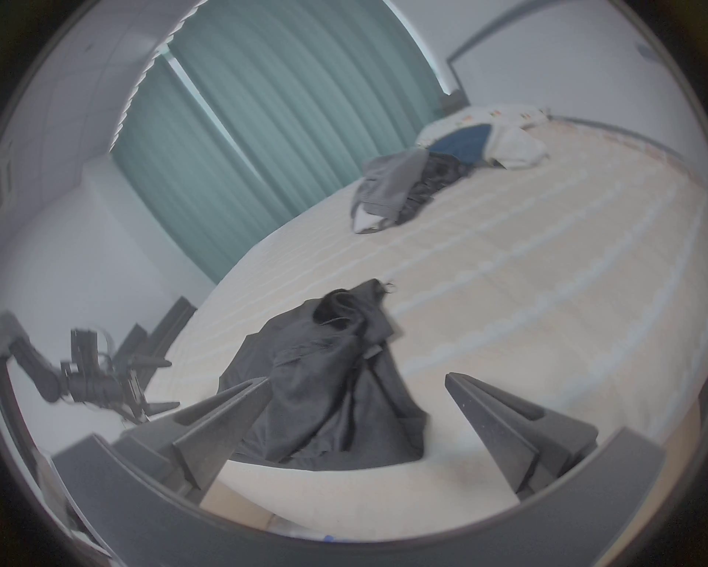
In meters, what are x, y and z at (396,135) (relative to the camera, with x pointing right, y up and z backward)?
(0.333, 1.164, -1.251)

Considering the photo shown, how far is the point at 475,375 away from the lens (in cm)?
13.1

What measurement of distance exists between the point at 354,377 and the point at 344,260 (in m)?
0.264

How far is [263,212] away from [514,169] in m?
1.938

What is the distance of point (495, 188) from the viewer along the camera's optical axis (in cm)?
29.7

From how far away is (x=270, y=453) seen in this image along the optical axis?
13.9 cm

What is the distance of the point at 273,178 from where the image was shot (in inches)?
59.15

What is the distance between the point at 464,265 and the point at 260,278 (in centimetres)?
65.8

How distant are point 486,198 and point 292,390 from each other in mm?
420

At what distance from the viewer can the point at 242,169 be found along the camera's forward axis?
1435 millimetres

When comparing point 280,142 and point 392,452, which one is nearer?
point 392,452

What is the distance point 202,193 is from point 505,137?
7.798ft

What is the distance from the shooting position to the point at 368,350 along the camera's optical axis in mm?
202

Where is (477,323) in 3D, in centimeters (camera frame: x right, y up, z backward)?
(11.8, -3.7, -16.1)

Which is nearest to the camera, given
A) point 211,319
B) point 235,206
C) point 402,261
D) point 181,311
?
point 402,261

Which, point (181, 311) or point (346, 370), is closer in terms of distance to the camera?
point (346, 370)

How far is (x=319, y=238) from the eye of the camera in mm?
616

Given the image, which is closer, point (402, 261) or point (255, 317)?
point (402, 261)

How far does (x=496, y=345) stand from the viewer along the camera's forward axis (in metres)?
0.137

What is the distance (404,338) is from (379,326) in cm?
3.1

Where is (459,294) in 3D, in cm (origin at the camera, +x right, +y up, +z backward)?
(11.8, -1.1, -19.6)

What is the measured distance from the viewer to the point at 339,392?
0.172 meters

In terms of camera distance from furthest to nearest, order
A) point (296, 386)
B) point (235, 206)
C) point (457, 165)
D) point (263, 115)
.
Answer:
point (235, 206)
point (263, 115)
point (457, 165)
point (296, 386)
